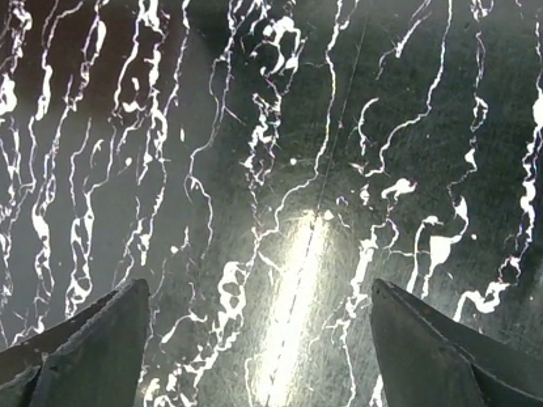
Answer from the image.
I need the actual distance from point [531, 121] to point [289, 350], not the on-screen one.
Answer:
8.9 in
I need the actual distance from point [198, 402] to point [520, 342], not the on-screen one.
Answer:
9.7 in
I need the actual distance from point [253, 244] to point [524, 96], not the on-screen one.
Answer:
8.3 in
